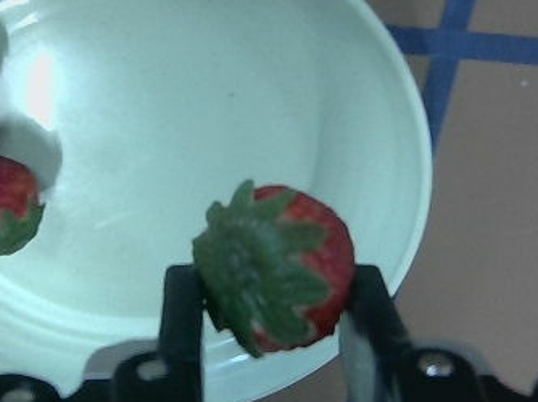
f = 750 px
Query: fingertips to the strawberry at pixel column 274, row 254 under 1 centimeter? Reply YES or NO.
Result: NO
